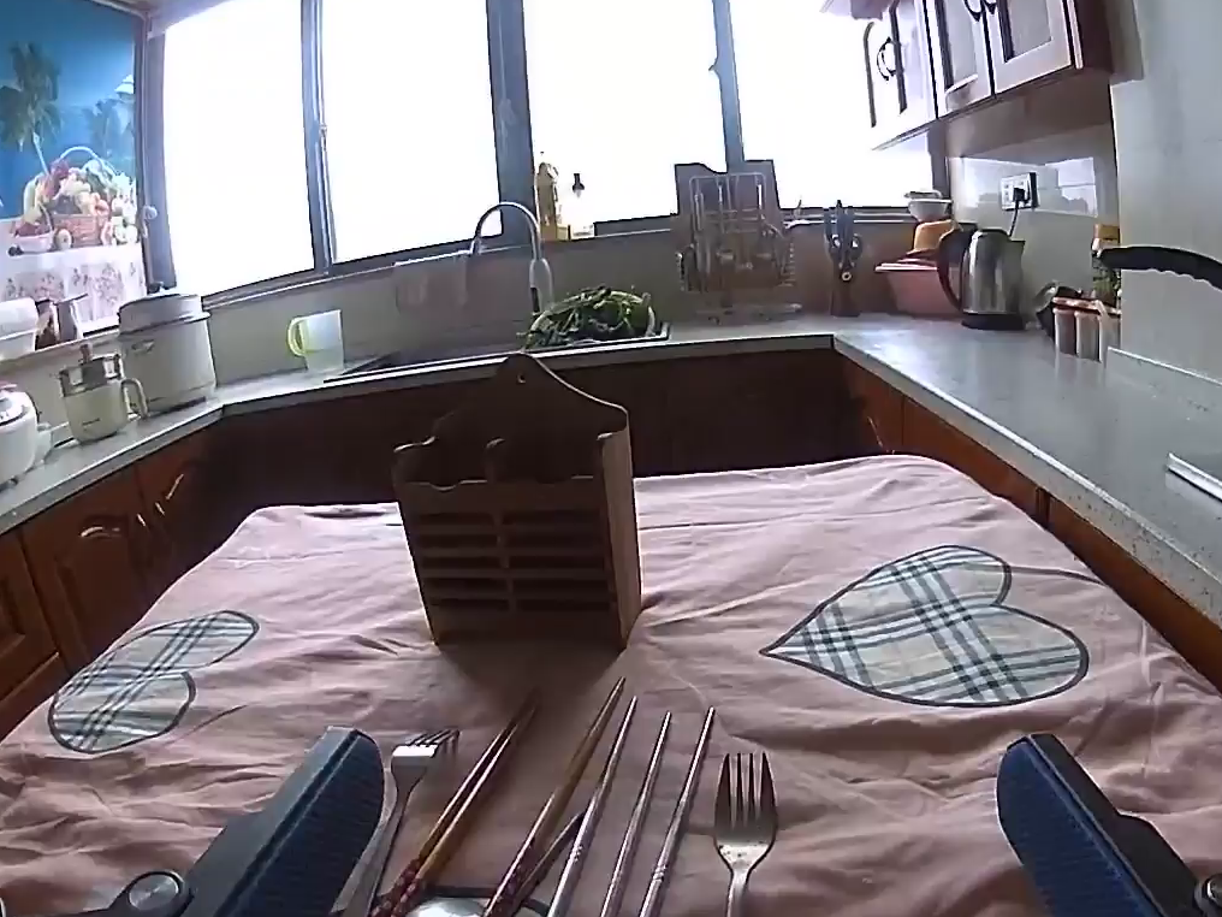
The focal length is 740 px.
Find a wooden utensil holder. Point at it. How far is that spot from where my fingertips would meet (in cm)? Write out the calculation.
Where the fingertips would meet: pixel (692, 724), depth: about 12.9 cm
Wooden utensil holder: pixel (520, 490), depth: about 44.9 cm
Ahead = object depth - fingertip depth = 44.9 - 12.9 = 32.0 cm
Right of the fingertips: about -10.3 cm
Down from the fingertips: about -5.5 cm
Distance = sqrt(ahead^2 + right^2 + down^2) = sqrt(32.0^2 + (-10.3)^2 + (-5.5)^2) = 34.1 cm
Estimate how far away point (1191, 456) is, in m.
0.537
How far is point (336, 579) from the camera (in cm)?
60.5
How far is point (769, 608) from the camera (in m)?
0.509
